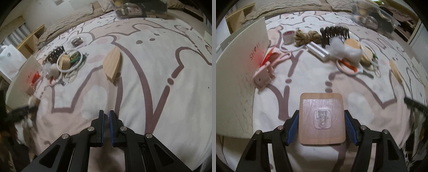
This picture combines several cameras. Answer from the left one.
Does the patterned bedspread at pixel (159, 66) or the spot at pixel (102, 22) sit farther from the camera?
The spot at pixel (102, 22).
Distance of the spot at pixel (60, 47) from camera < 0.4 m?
Yes.
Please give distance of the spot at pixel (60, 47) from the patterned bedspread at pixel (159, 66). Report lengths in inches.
About 12.3 in.
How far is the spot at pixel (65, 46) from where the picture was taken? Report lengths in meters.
About 0.389 m.
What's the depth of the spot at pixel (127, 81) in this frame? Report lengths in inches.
About 5.4 in.
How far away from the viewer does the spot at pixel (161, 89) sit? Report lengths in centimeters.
About 10.8 cm.
